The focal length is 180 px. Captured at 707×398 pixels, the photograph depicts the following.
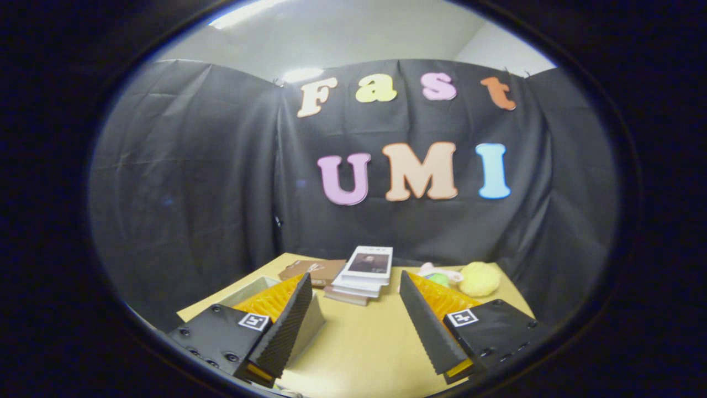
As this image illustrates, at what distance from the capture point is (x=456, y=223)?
83.7 centimetres

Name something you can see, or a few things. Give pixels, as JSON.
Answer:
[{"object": "black cloth wall", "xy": [193, 182]}, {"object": "bare tan table", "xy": [359, 348]}]

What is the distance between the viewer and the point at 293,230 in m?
1.167

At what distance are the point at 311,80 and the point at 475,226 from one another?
62.91 inches

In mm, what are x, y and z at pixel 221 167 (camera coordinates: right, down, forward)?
(-744, -245, 767)

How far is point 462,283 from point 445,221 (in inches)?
16.41

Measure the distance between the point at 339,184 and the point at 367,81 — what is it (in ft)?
2.666

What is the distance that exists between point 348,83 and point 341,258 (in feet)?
4.386

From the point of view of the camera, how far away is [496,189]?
2.429ft

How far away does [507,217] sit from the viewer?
0.716 meters

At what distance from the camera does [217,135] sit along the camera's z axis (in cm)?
70.7

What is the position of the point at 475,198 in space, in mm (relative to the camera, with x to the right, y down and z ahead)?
(604, -44, 789)

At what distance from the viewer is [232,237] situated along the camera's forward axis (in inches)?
32.53

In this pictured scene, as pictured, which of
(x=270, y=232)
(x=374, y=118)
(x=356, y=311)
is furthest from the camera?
(x=270, y=232)

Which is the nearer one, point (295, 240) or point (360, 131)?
point (360, 131)

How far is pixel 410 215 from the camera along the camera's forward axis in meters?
0.931

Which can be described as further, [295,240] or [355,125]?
[295,240]

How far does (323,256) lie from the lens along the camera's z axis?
113.2cm
